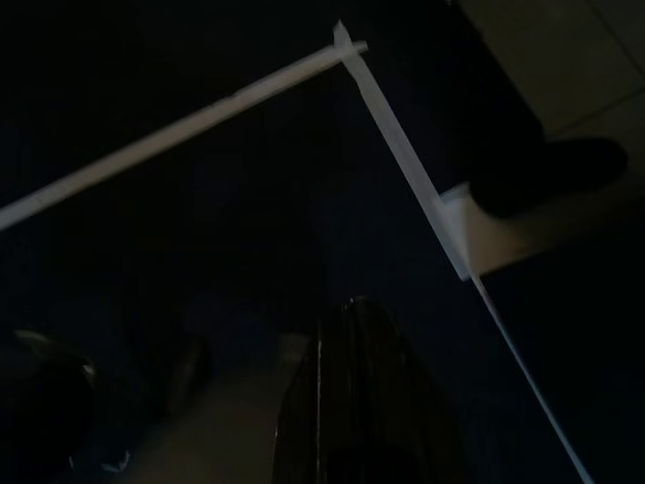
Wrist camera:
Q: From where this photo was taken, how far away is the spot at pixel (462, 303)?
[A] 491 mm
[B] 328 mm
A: [A] 491 mm
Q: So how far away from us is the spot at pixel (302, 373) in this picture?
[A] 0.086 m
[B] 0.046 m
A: [A] 0.086 m
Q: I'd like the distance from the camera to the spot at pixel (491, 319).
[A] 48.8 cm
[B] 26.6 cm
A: [A] 48.8 cm
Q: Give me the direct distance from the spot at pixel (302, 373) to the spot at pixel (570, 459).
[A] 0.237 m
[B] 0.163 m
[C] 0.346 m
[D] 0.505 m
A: [D] 0.505 m
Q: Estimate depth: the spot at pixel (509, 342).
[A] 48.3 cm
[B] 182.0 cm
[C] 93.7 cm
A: [A] 48.3 cm
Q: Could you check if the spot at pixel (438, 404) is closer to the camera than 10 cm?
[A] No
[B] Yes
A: [B] Yes
